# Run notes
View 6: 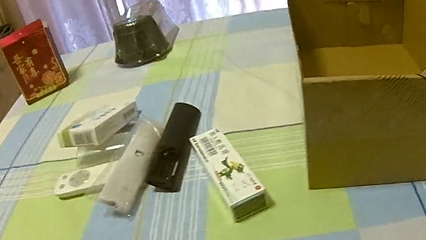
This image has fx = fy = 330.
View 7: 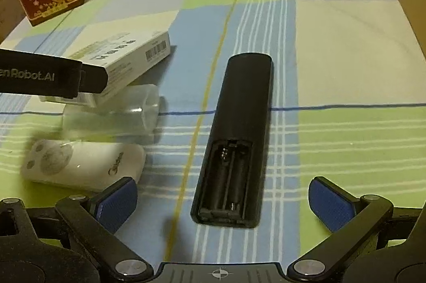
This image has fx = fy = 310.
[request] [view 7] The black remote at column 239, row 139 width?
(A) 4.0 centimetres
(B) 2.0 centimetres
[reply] (A) 4.0 centimetres
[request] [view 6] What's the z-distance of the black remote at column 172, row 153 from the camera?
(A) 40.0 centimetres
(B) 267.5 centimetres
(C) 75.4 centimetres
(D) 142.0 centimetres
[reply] (A) 40.0 centimetres
